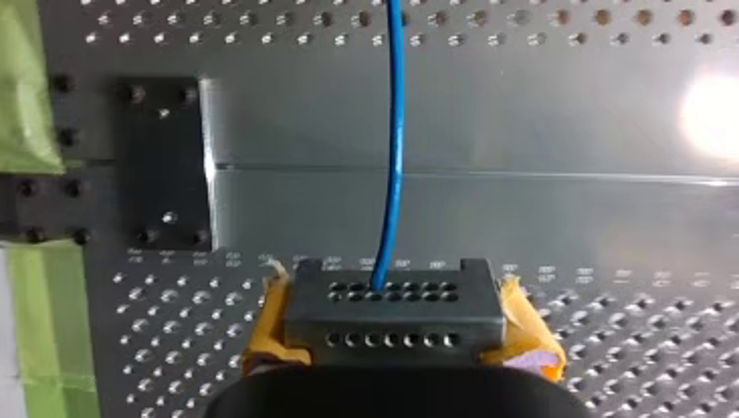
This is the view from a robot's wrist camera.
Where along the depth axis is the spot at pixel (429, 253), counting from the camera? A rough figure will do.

Looks like 13 in.

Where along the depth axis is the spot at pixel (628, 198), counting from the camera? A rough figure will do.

Looks like 13 in.

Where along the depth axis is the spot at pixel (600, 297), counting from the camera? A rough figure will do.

Looks like 13 in.

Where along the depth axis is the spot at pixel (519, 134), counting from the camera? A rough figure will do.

Looks like 13 in.

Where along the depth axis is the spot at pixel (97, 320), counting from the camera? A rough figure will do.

Looks like 15 in.

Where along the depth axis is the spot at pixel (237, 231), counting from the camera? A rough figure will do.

Looks like 14 in.

